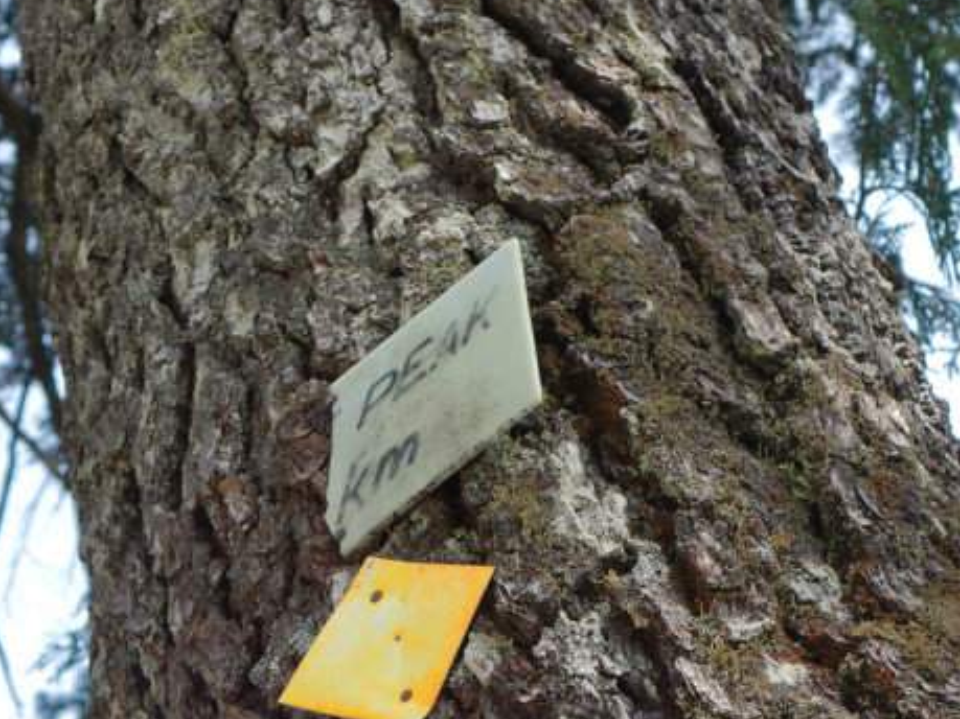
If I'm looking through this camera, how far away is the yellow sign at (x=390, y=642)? approximately 120.1 cm
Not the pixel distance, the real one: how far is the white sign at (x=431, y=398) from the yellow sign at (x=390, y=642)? approximately 13.9 cm
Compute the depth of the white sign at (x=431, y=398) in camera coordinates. approximately 125.3 cm
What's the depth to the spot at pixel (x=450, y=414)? approximately 124.2 cm
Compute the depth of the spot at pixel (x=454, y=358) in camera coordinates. approximately 126.2 cm
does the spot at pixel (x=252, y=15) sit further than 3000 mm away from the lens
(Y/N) N
